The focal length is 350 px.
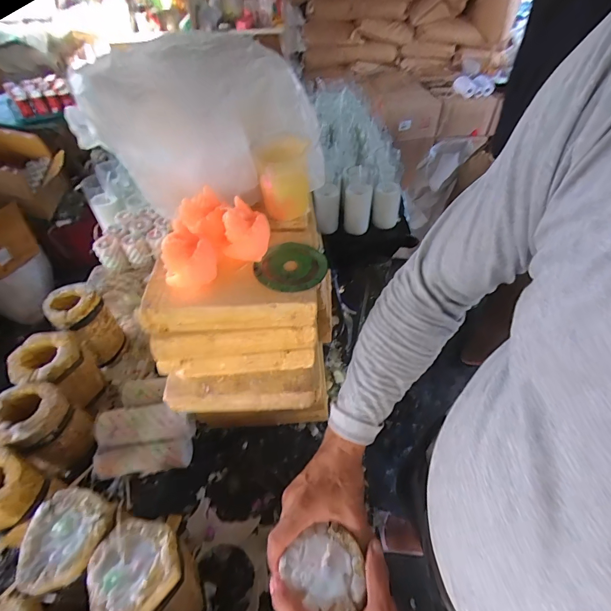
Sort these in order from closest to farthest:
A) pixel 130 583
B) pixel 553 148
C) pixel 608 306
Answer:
pixel 608 306 → pixel 553 148 → pixel 130 583

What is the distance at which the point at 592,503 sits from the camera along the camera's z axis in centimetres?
17.8

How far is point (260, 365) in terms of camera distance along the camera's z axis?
1.568 feet

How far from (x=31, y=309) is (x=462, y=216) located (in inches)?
77.23

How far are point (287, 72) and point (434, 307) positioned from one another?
34.9 cm

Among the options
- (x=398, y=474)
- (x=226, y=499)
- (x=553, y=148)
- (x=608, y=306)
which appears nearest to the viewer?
(x=608, y=306)

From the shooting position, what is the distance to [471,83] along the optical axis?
7.388ft

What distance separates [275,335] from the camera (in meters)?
0.45

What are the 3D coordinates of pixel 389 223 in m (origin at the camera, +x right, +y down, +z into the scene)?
(0.243, -0.236, 1.013)

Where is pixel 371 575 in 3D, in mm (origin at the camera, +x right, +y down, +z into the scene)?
(66, 270, 352)

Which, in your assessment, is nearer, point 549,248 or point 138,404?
point 549,248

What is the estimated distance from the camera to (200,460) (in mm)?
580

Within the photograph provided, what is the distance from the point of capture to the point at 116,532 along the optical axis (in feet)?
1.26

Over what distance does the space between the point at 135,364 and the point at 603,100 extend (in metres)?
0.75

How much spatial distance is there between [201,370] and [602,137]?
0.45 metres

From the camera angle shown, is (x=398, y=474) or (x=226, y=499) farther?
(x=398, y=474)

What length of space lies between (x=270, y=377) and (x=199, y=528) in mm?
249

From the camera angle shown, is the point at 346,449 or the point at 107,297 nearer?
the point at 346,449

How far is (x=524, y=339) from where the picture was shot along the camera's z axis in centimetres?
22.4

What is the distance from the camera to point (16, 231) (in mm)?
1580

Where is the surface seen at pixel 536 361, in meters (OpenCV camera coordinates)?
(0.138, 0.034, 0.211)

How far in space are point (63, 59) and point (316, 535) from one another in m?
2.78

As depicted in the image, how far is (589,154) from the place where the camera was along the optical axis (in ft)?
0.65
